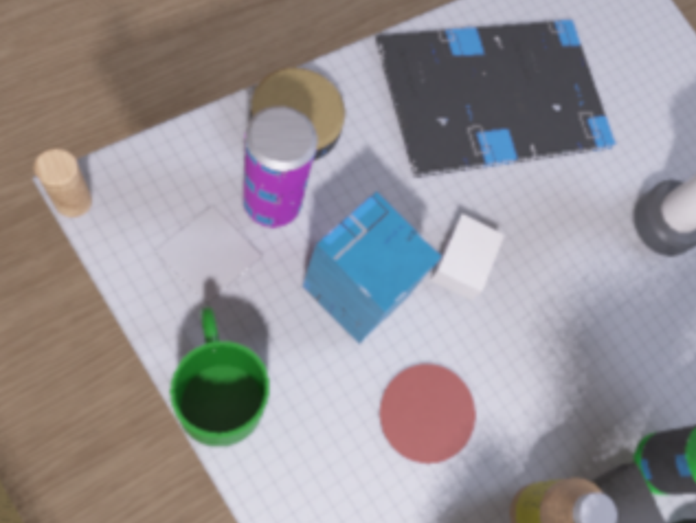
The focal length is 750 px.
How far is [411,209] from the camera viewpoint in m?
0.723

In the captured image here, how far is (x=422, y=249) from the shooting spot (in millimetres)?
581

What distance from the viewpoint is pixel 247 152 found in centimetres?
58.6

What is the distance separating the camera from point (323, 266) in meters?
0.596

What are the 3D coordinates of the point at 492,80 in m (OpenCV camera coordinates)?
(0.151, -0.189, 0.771)

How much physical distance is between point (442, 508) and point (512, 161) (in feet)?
1.134

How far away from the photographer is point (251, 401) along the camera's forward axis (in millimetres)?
643

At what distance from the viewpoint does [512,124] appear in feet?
2.488

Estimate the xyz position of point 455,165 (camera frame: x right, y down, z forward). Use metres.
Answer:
(0.107, -0.094, 0.734)

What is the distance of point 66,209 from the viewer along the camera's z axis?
2.152 ft

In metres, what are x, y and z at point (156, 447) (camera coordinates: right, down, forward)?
(-0.330, 0.327, 1.382)

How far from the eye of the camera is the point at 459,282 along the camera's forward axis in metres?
0.677

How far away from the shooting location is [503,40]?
0.789 m
